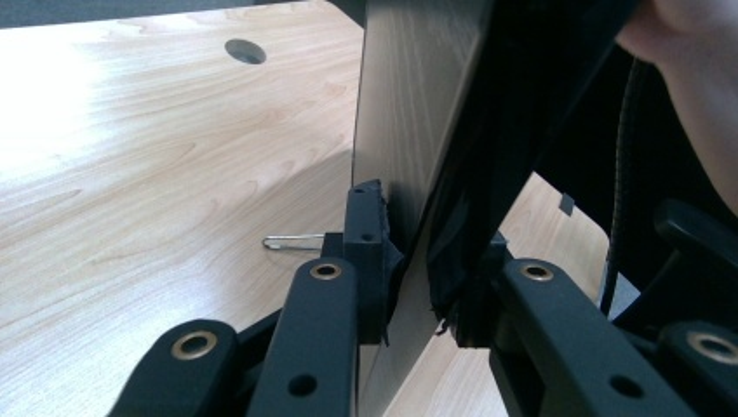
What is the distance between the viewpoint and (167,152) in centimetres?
32.7

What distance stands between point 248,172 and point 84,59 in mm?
187

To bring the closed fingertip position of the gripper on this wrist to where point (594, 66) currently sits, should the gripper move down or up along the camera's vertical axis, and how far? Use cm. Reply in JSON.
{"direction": "up", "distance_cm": 1.9}

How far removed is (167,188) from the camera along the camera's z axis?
1.003 ft

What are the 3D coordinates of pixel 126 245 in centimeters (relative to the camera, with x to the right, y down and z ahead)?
(-17.1, 2.6, 26.5)

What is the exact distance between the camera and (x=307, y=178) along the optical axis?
0.376 metres

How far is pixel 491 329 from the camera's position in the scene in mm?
84

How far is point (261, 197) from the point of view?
0.339 meters

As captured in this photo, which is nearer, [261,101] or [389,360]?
[389,360]

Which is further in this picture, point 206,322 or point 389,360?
point 389,360

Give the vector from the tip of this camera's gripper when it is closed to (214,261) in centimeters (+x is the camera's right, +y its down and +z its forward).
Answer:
(-12.6, 3.8, 17.4)

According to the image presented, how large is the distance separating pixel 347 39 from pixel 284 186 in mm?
335

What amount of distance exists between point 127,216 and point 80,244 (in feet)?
0.115

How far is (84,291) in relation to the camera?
0.239 meters

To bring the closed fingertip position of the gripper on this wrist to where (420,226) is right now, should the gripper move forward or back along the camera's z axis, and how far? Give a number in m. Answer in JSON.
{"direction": "back", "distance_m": 0.034}

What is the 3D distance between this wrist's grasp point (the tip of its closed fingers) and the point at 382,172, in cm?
5.1

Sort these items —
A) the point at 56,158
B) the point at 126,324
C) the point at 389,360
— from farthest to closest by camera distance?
the point at 56,158, the point at 126,324, the point at 389,360

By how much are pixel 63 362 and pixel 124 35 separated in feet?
1.090

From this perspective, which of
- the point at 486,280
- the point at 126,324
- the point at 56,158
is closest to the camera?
the point at 486,280

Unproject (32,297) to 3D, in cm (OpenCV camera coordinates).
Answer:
(-20.2, 5.4, 22.5)

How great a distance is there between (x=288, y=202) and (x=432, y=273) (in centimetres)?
28.4

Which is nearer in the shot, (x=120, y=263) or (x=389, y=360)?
(x=389, y=360)

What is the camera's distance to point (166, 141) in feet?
1.090

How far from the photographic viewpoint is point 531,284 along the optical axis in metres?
0.073

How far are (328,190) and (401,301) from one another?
0.292 m

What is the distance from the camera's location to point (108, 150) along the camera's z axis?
0.304 metres

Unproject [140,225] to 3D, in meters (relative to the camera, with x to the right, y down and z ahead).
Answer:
(-0.169, 0.012, 0.279)
